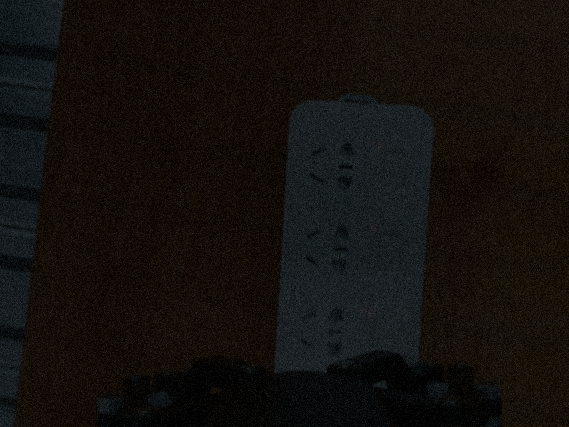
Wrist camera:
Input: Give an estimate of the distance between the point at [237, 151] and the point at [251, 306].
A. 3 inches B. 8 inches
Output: A
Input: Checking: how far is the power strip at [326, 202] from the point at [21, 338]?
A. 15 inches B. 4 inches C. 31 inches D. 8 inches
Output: D
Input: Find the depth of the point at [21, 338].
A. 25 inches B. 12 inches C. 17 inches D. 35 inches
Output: B
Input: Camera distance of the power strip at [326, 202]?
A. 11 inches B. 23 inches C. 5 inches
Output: A
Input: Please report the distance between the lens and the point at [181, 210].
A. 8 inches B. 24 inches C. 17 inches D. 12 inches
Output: D
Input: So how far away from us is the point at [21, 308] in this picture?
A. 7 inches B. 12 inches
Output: B
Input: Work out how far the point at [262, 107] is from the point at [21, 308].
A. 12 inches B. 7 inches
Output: B
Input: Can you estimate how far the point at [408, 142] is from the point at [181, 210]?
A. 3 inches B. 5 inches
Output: B
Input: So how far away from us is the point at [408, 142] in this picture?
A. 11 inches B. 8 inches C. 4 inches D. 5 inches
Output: A
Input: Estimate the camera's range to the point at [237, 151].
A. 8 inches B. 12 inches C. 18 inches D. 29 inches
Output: B
